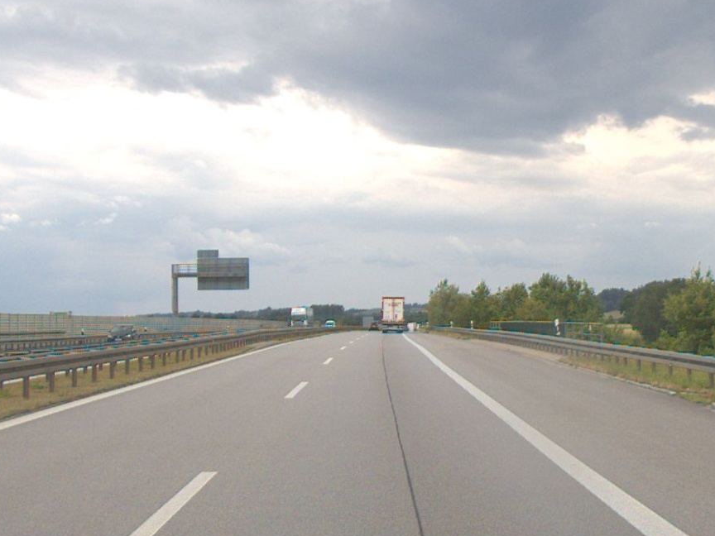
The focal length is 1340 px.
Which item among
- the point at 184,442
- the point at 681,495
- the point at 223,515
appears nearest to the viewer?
the point at 223,515

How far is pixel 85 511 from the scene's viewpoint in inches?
418

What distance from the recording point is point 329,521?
1006cm

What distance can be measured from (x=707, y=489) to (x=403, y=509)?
3.06 metres

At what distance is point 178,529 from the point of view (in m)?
9.65

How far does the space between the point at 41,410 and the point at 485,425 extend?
760 cm

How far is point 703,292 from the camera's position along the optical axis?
43698 mm

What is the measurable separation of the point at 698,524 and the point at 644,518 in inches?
16.9

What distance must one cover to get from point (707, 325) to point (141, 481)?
111 feet

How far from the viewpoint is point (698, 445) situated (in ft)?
51.9

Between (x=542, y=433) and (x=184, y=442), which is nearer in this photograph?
(x=184, y=442)

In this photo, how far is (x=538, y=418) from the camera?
780 inches

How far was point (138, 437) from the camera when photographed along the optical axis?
1703 centimetres

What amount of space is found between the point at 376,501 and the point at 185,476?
2557mm

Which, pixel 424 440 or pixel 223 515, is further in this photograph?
pixel 424 440

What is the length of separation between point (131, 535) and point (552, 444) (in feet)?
25.0

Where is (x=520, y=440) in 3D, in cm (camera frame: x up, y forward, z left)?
(-206, 1666, -204)

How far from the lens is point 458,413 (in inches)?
828

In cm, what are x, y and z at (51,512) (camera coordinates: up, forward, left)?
(-183, 1052, 239)

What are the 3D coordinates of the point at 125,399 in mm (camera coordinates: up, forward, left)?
(-2325, 24956, 4311)

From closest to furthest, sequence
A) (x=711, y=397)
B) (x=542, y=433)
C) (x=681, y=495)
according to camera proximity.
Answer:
(x=681, y=495)
(x=542, y=433)
(x=711, y=397)

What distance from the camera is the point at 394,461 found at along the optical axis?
46.4 feet
